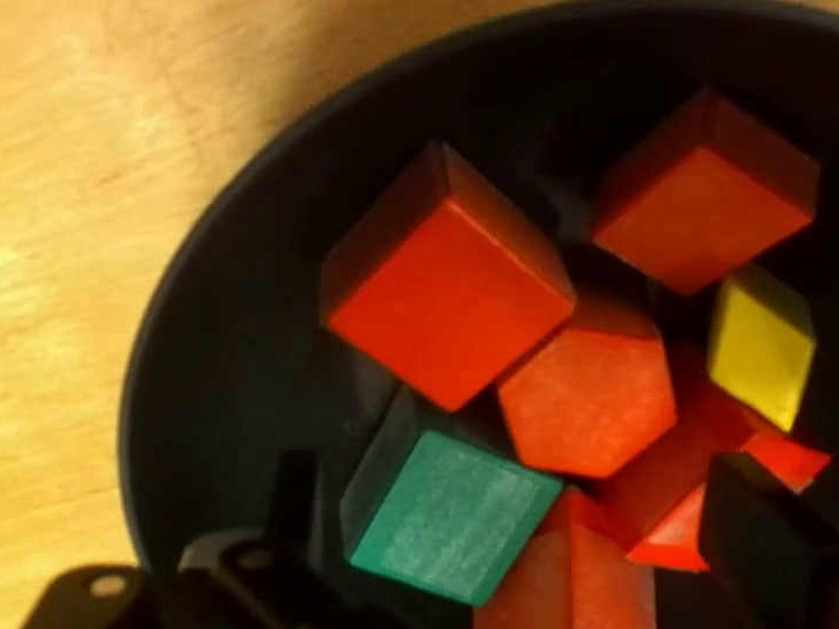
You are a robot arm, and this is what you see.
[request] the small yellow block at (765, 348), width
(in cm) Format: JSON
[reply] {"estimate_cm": 2.3}
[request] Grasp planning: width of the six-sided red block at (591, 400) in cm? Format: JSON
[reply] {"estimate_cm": 4.0}
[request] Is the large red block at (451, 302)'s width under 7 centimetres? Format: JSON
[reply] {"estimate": true}
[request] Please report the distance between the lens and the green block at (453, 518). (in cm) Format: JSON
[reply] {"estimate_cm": 19.4}
